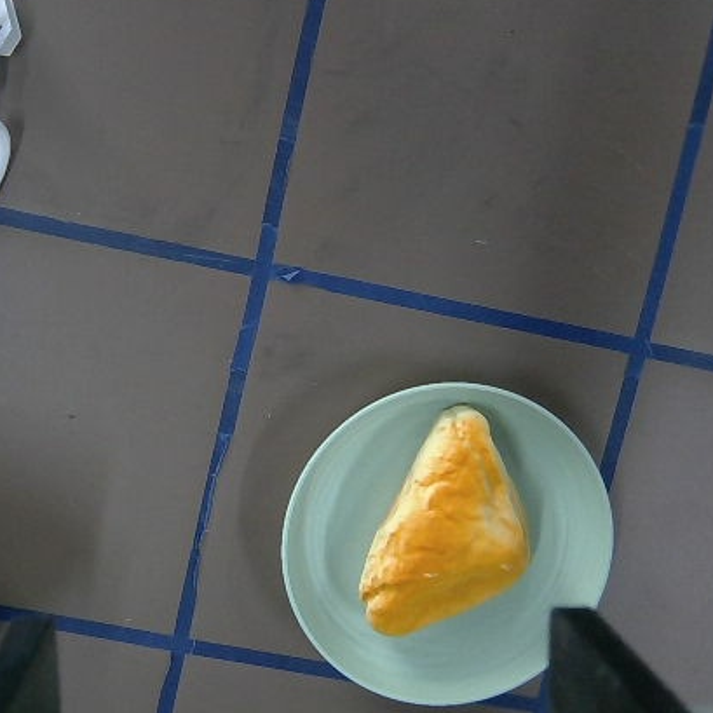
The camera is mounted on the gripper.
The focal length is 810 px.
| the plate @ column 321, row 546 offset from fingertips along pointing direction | 32.2cm. |
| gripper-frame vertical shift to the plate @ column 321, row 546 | Down by 9.9cm. |
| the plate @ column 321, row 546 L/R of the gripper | Right. |
